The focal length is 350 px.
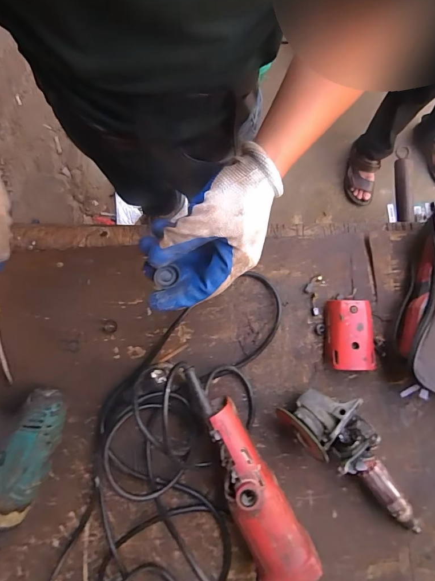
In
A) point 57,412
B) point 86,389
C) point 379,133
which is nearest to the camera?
point 57,412

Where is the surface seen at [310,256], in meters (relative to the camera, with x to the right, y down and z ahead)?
(0.129, -0.049, 0.481)

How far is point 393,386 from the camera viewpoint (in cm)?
47.0

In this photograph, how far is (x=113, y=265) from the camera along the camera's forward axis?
49.3 cm

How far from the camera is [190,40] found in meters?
0.275

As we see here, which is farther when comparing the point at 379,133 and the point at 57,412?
the point at 379,133

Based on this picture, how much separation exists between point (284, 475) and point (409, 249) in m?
0.336

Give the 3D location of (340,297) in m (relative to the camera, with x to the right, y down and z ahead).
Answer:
(0.166, 0.007, 0.472)

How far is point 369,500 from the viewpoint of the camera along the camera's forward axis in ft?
1.526

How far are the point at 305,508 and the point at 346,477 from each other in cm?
6.2

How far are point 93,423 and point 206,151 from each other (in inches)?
15.55

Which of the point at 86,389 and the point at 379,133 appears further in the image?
the point at 379,133

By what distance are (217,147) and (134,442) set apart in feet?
1.346

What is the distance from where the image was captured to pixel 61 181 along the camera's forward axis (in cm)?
127.6

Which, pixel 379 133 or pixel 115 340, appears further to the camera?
pixel 379 133

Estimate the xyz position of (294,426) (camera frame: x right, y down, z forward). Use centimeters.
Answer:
(8.9, 15.1, 42.5)

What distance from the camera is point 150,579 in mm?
479

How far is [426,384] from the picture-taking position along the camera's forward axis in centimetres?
40.2

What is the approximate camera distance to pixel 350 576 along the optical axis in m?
0.463

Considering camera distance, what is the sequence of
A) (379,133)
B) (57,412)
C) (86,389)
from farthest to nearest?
1. (379,133)
2. (86,389)
3. (57,412)

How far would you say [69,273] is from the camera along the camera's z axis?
1.612 feet

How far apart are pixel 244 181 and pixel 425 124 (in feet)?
4.205

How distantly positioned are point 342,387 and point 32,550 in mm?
425
